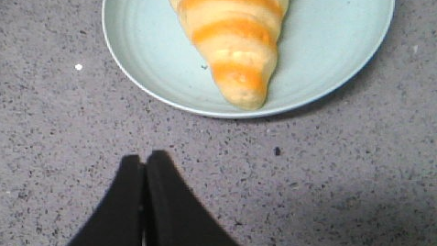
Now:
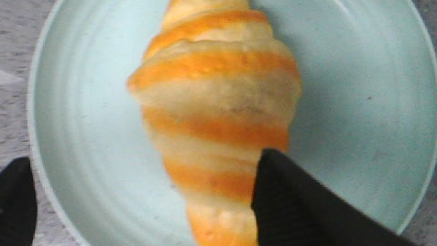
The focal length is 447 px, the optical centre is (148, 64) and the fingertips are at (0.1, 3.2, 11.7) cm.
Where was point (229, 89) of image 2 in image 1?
out of view
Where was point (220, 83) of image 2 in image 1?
out of view
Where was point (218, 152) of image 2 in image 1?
[228, 8]
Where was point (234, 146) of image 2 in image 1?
[239, 2]
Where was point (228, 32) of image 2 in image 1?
out of view
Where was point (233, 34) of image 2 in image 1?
out of view
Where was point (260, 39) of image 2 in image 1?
out of view
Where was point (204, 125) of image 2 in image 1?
out of view
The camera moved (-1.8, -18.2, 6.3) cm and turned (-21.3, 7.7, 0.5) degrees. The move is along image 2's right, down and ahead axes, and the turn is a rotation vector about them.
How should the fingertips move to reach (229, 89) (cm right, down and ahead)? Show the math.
Match in image 1: out of view, so can't triangulate
Depth ~ 20.2 cm
Right of the camera = (x - centre x) * depth / focal length = (229 - 148) * 20.2 / 447 = 3.7 cm
Down from the camera = (y - centre y) * depth / focal length = (89 - 64) * 20.2 / 447 = 1.1 cm
Offset = (right, down, depth) - fingertips = (3.7, 1.1, 20.2) - (0.1, 3.2, 11.7) = (3.6, -2.1, 8.5) cm
Would closing now pinch that exact spot? no
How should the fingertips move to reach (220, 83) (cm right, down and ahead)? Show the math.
Match in image 1: out of view, so can't triangulate
Depth ~ 20.1 cm
Right of the camera = (x - centre x) * depth / focal length = (220 - 148) * 20.1 / 447 = 3.2 cm
Down from the camera = (y - centre y) * depth / focal length = (83 - 64) * 20.1 / 447 = 0.9 cm
Offset = (right, down, depth) - fingertips = (3.2, 0.9, 20.1) - (0.1, 3.2, 11.7) = (3.1, -2.3, 8.4) cm
Would closing now pinch that exact spot? no
